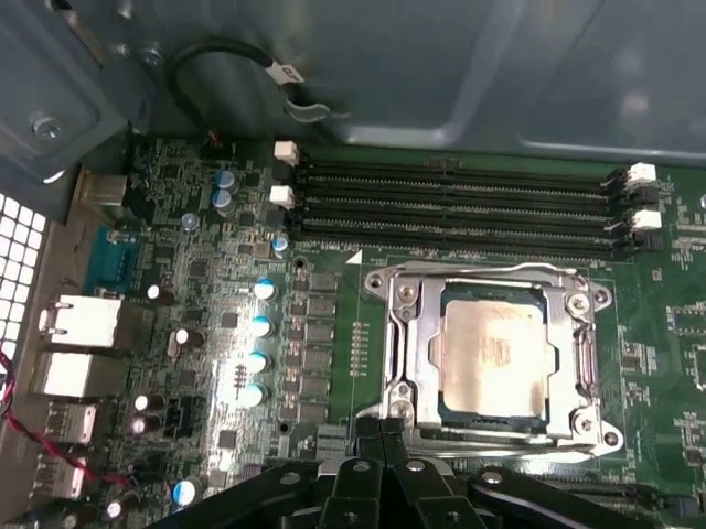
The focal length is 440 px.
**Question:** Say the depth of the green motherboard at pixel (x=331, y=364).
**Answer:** 175 mm

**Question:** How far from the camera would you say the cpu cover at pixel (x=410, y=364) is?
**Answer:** 170 mm

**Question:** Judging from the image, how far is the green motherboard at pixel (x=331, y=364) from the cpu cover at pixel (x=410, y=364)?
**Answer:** 31 mm

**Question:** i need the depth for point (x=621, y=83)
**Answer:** 150 mm

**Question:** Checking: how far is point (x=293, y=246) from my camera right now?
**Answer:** 187 mm

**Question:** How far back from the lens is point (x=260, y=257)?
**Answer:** 185 mm

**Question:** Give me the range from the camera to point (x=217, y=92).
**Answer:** 168 mm

